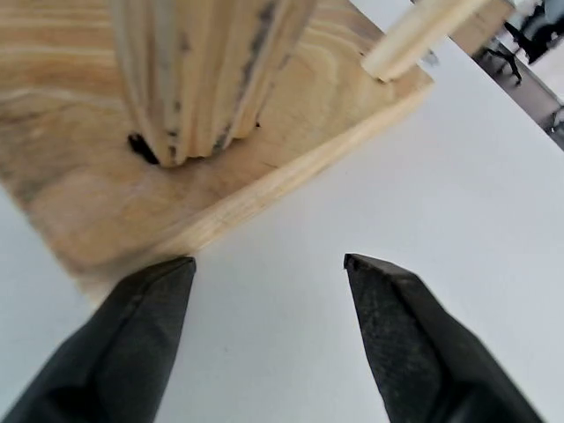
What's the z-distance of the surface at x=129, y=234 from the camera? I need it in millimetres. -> 79 millimetres or so.
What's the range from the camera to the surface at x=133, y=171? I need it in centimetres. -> Maybe 8 centimetres.
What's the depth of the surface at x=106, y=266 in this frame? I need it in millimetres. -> 76 millimetres or so.
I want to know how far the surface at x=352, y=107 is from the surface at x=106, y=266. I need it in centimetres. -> About 15 centimetres.
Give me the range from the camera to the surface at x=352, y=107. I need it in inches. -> 6 inches from the camera.
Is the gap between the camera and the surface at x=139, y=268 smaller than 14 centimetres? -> Yes.
